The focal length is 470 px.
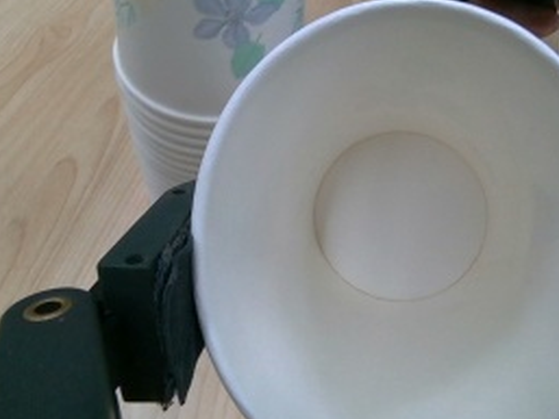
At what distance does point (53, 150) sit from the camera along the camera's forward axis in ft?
0.905

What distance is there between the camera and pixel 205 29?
0.460 feet

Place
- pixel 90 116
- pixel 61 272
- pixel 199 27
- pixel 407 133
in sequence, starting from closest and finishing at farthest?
pixel 407 133 → pixel 199 27 → pixel 61 272 → pixel 90 116

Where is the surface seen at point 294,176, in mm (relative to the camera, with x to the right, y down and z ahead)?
(4, -7, 103)

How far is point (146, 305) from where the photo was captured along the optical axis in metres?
0.070

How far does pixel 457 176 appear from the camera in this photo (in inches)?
4.14

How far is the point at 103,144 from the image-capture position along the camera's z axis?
281 mm

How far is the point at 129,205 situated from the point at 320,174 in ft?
0.567

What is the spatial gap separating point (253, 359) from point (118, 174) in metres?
0.210

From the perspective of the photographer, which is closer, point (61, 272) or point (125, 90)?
point (125, 90)

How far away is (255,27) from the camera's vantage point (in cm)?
14.2

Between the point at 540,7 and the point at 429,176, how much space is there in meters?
0.144

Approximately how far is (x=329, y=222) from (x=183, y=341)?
5.2 cm

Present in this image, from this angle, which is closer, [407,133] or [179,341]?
[179,341]

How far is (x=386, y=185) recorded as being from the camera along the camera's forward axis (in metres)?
0.112

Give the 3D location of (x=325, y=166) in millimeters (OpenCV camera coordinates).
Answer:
(11, -10, 112)

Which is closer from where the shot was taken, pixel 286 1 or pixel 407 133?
pixel 407 133

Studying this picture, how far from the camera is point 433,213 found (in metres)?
0.109

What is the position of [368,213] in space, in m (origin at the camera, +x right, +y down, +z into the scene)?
(0.022, 0.001, 0.115)

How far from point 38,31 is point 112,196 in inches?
5.63

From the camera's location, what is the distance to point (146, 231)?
79mm

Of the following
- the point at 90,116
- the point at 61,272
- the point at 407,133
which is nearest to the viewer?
the point at 407,133

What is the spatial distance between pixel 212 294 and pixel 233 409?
151 mm
